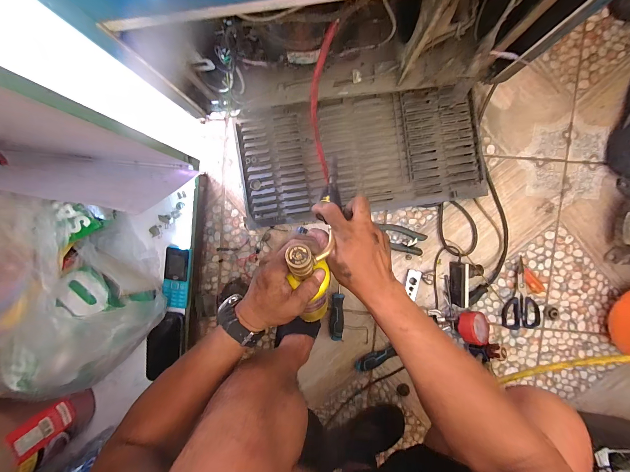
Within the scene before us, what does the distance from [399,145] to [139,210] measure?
0.523 meters

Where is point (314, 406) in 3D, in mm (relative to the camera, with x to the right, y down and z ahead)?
(-1, 438, 680)

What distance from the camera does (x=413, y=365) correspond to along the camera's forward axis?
319 millimetres

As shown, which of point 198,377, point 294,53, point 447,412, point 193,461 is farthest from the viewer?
point 294,53

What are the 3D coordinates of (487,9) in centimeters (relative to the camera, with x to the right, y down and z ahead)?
(28.5, -37.5, 43.7)

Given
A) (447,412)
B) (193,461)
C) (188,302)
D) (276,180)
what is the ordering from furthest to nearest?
(276,180) → (188,302) → (447,412) → (193,461)

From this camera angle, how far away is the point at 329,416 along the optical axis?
67.8cm

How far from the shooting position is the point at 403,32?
0.489 metres

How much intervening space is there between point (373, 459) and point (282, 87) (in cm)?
81.8

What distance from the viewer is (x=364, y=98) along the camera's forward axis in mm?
597

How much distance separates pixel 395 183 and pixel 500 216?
25.9 cm

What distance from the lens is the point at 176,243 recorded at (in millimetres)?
552

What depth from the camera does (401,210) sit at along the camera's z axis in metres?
0.637

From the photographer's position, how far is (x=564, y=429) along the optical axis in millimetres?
407

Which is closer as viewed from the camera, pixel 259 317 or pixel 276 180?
pixel 259 317

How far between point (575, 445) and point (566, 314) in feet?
1.098

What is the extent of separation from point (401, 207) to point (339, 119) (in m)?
0.252

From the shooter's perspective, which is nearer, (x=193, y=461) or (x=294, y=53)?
(x=193, y=461)

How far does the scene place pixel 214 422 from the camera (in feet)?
0.792

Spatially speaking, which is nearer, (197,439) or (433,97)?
(197,439)

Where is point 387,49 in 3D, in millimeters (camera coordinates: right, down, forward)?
(141, -363, 515)

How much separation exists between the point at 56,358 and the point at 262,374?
307 mm

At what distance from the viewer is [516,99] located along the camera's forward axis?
600 mm
